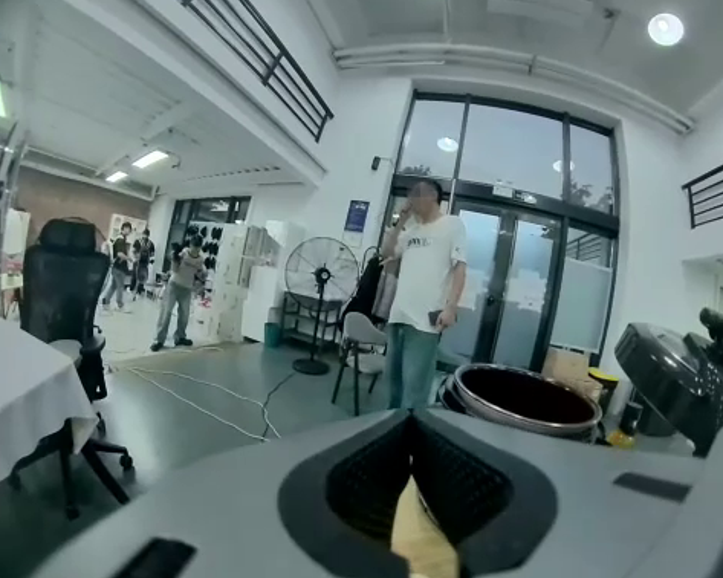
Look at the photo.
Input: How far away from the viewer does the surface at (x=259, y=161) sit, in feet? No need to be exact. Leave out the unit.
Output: 11
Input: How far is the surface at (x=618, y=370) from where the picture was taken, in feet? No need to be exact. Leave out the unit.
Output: 6
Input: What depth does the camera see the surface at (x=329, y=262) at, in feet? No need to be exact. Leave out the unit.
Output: 8
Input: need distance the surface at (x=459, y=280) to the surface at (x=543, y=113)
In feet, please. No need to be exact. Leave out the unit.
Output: 13
